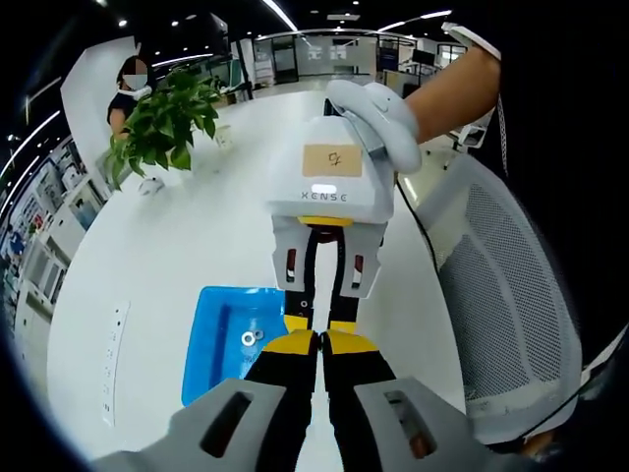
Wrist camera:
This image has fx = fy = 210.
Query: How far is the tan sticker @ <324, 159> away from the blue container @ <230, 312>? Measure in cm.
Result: Approximately 26.4 cm.
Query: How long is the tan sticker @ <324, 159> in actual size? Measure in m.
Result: Approximately 0.026 m.
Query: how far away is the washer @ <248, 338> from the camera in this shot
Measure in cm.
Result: Approximately 24.2 cm.
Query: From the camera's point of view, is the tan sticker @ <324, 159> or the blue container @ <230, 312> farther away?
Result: The blue container.
